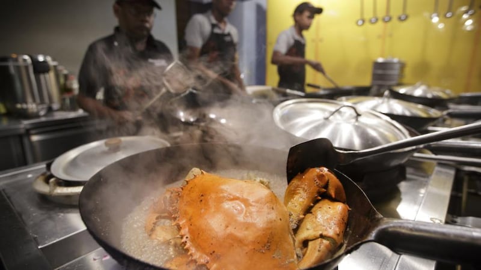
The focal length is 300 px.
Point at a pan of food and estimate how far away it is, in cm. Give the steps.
Location: (423, 94)
Edges: (389, 90), (456, 98)
Apparent size = √((456 - 389)² + (98 - 90)²) = 67 px
True size ≈ 32.4 cm
Distance from the camera = focal length · true size / apparent size = 300 · 32.4 / 67 = 145.1 cm
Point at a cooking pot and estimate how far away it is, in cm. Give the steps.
Location: (345, 129)
Edges: (275, 107), (412, 152)
Apparent size = √((412 - 275)² + (152 - 107)²) = 144 px
True size ≈ 38.6 cm
Distance from the camera = focal length · true size / apparent size = 300 · 38.6 / 144 = 80.4 cm
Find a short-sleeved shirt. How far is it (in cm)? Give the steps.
Location: (122, 71)
Edges: (78, 78), (172, 60)
Apparent size = √((172 - 78)² + (78 - 60)²) = 96 px
True size ≈ 47.3 cm
Distance from the camera = focal length · true size / apparent size = 300 · 47.3 / 96 = 147.8 cm
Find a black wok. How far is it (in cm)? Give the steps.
Location: (339, 91)
Edges: (307, 93), (370, 90)
Apparent size = √((370 - 307)² + (93 - 90)²) = 63 px
True size ≈ 34.3 cm
Distance from the camera = focal length · true size / apparent size = 300 · 34.3 / 63 = 163.3 cm
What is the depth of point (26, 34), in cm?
179.3
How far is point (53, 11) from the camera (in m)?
1.862
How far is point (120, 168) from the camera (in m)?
0.680
